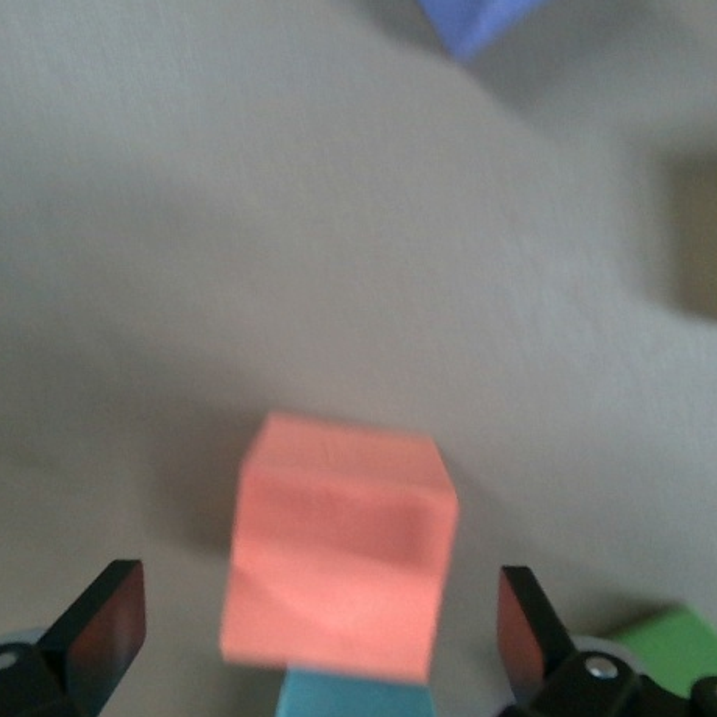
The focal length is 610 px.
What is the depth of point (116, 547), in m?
0.231
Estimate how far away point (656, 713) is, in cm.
10.0
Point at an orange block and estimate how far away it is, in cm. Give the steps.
Position in the image: (335, 568)
Opposite edges: (233, 535), (450, 563)
Span in pixels = √((450 − 233)² + (563 − 535)²) = 219 px
Actual span ≈ 6.2 cm
Depth = focal length × actual span ÷ span in pixels = 610 × 6.2 ÷ 219 = 17.3 cm
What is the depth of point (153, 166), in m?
0.207
